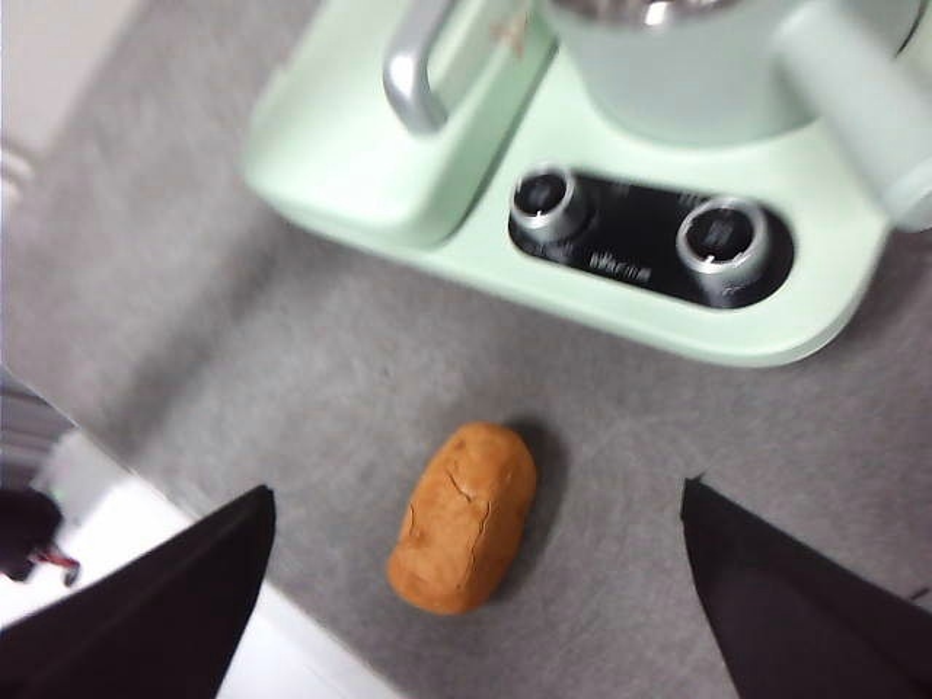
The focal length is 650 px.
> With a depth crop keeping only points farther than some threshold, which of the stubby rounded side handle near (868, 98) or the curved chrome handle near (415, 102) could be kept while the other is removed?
The curved chrome handle
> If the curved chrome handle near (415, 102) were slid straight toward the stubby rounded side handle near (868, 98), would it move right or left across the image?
Right
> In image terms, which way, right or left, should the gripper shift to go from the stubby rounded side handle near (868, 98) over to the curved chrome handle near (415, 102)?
Left
